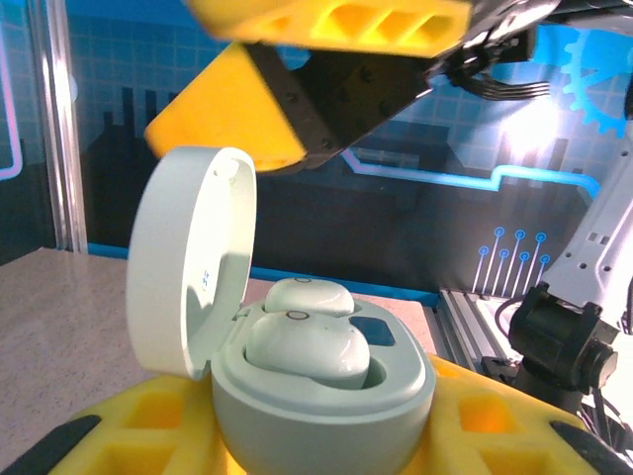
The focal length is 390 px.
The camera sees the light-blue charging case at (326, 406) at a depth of 5.2 centimetres.
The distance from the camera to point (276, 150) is 16.1 centimetres.
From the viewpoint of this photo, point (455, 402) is 6.5 centimetres away.
